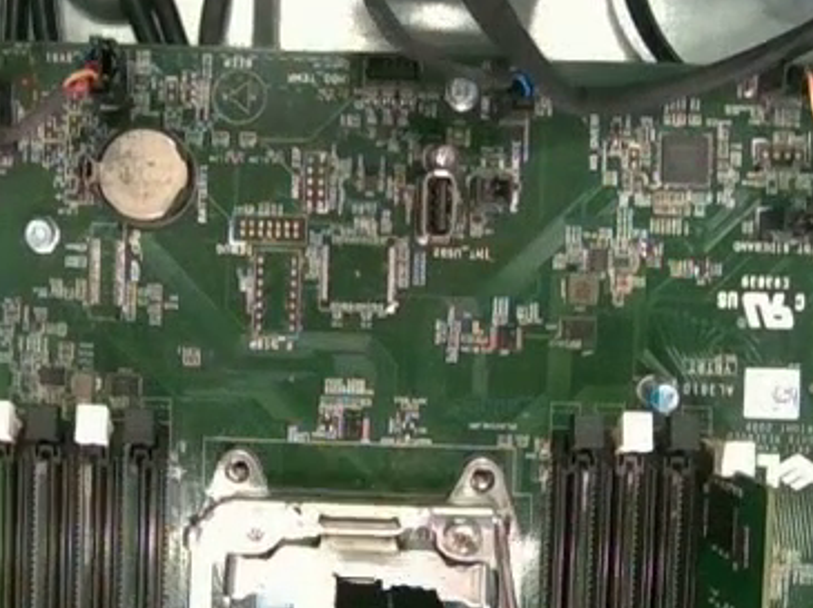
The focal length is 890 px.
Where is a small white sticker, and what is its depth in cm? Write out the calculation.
Position in the image: (771, 386)
Endpoints: (745, 394), (800, 394)
Size in the image = 800 - 745 = 55 px
Actual size: about 1.3 cm
Distance = focal length * actual size / size in the image = 890 * 1.3 / 55 = 21.0 cm
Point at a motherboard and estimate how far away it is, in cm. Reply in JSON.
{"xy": [678, 390], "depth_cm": 20.5}
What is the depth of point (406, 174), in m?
0.20
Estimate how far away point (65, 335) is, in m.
0.20
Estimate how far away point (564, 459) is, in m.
0.20
